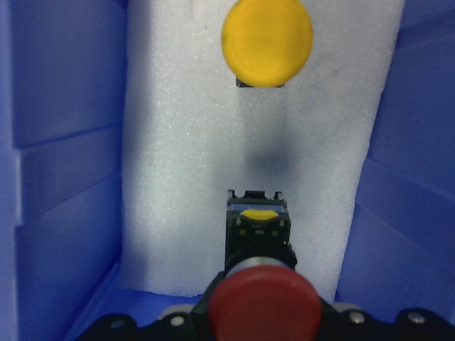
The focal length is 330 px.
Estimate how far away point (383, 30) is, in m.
0.211
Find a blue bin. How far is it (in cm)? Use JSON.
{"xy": [64, 58], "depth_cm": 14.4}
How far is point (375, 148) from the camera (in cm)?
22.1
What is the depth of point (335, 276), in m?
0.248
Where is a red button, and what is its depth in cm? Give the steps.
Pixel: (263, 303)
Opposite edges: (209, 303), (320, 303)
Span in pixels = 320 - 209 = 111 px
Physical span ≈ 3.7 cm
Depth = focal length × physical span / span in pixels = 330 × 3.7 / 111 = 11.0 cm
